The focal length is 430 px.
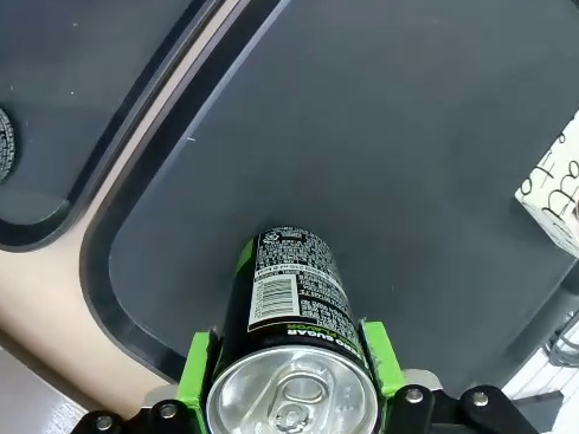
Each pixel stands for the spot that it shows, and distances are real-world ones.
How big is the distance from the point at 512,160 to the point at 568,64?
7.1 centimetres

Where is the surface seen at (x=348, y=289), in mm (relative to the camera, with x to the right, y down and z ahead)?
(33, 40, 234)

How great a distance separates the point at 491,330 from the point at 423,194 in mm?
103

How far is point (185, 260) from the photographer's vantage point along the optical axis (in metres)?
0.229

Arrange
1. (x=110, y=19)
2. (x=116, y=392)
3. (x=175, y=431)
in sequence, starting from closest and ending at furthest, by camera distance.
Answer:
(x=175, y=431) < (x=110, y=19) < (x=116, y=392)

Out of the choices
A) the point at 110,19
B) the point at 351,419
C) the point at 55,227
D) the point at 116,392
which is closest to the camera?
the point at 351,419

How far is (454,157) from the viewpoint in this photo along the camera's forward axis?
21.7 centimetres

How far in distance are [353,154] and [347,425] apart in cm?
13.7

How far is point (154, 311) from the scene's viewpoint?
0.236 m

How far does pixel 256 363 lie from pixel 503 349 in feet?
0.681

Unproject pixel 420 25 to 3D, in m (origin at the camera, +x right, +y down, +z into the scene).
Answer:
(0.068, -0.099, 0.200)

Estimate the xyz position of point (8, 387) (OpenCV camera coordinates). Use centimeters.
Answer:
(-20.7, 12.6, 25.2)

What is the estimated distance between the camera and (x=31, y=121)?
20.7 cm

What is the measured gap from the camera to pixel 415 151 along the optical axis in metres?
0.216

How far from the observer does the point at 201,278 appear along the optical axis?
231 mm

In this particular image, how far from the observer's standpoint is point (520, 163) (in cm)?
21.8

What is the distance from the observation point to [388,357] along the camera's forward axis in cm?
12.7

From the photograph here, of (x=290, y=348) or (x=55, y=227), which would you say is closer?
(x=290, y=348)

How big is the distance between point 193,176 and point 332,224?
76 millimetres

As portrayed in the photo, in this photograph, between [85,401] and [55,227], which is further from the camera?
[85,401]

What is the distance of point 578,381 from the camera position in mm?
444

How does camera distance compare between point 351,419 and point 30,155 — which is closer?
point 351,419

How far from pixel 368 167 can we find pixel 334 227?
3.6 cm
